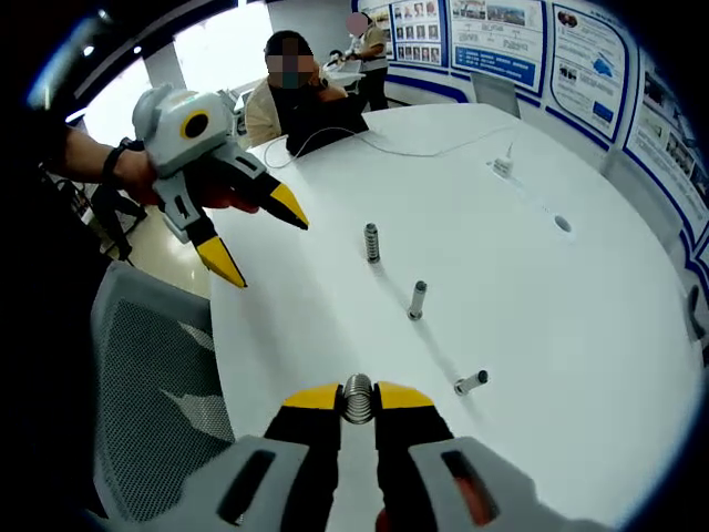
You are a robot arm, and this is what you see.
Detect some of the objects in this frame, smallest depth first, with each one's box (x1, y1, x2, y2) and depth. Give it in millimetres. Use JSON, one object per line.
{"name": "metal bolt", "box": [454, 370, 489, 396], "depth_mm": 185}
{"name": "metal bolt", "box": [408, 280, 428, 320], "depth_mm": 235}
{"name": "black laptop", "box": [286, 94, 368, 156], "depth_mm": 481}
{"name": "gray mesh chair", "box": [235, 90, 254, 135], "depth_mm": 1638}

